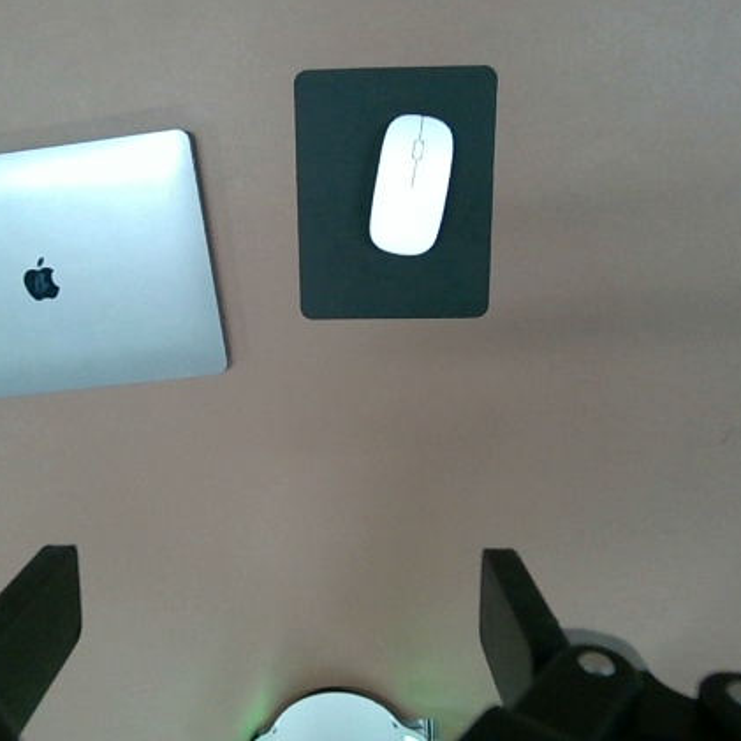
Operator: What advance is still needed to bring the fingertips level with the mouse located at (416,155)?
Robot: 39.5cm.
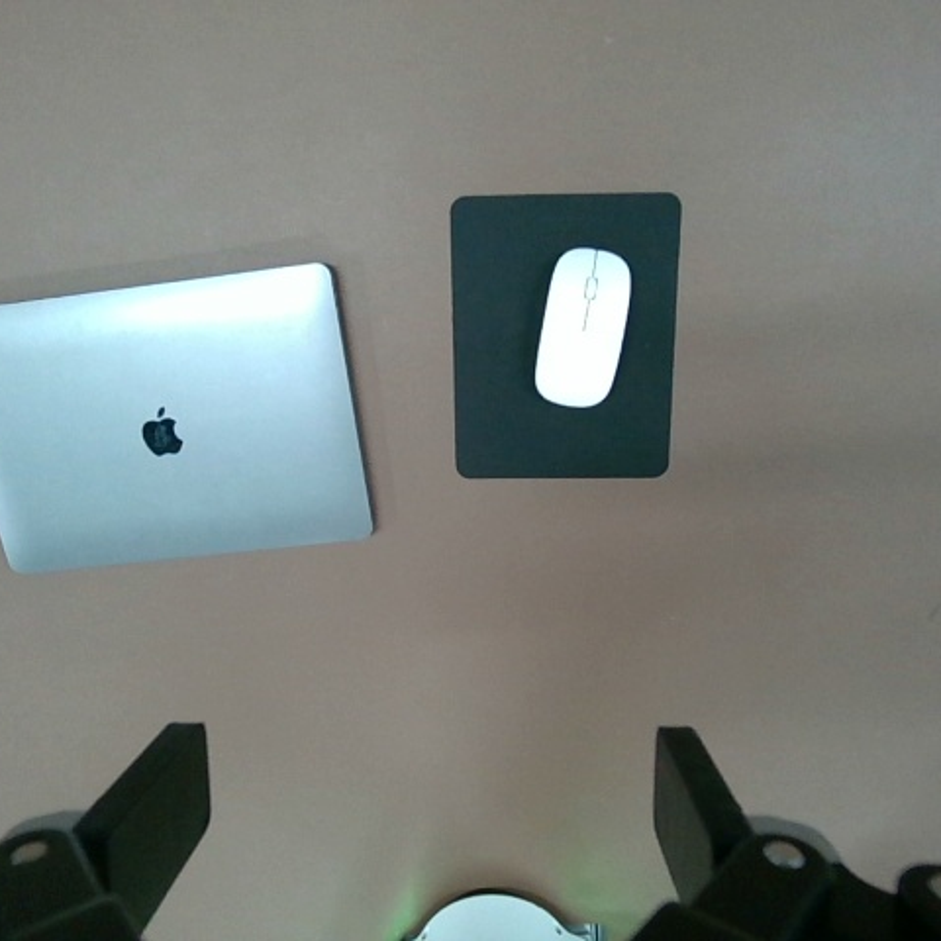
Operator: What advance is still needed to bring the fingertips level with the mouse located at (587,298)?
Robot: 38.4cm.
